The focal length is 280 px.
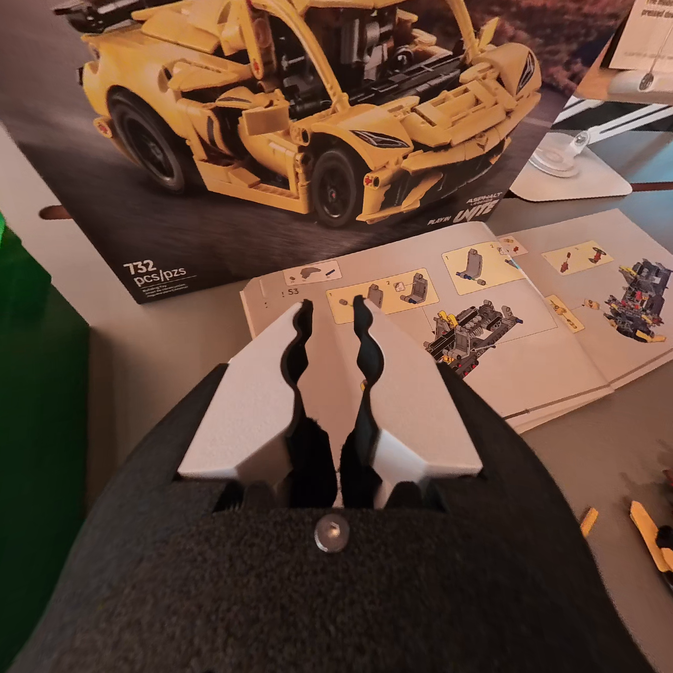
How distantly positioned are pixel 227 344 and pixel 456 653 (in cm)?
21.6

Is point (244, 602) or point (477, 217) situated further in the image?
point (477, 217)

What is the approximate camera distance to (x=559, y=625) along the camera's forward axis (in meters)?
0.040

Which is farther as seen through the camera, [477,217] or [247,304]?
[477,217]

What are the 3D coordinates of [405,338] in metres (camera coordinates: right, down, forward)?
(0.026, 0.001, 0.108)

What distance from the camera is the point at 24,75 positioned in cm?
11.2

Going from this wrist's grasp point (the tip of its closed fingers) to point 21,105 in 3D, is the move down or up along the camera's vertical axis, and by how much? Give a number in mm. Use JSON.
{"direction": "up", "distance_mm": 82}

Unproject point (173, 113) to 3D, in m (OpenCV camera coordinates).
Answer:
(-0.081, -0.110, 0.140)

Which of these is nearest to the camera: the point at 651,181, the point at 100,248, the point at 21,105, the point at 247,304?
the point at 21,105

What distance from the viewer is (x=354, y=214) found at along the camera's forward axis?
24.4 cm

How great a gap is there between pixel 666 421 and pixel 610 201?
335 mm

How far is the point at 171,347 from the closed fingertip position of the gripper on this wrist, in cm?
14.5

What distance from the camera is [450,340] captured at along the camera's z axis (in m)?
0.248

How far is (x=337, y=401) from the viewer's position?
0.213 m

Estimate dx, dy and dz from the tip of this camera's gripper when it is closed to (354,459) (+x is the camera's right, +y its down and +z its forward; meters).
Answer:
(0.012, 0.095, 0.033)

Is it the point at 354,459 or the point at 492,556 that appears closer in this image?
the point at 492,556

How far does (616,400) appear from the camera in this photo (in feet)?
0.811

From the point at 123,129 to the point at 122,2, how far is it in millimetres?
46

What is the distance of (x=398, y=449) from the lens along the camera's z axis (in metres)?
0.068

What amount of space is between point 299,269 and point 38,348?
0.185 m

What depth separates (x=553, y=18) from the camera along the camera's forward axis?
179mm

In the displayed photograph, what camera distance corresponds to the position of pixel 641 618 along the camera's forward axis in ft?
0.570

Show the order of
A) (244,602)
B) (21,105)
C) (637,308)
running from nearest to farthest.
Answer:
(244,602), (21,105), (637,308)

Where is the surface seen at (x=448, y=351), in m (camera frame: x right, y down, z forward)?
(0.097, 0.013, 0.243)

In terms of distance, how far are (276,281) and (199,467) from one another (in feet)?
0.696

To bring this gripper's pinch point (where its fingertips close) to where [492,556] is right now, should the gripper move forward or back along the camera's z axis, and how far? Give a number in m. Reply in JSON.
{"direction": "back", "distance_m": 0.106}

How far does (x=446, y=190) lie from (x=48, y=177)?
0.285m
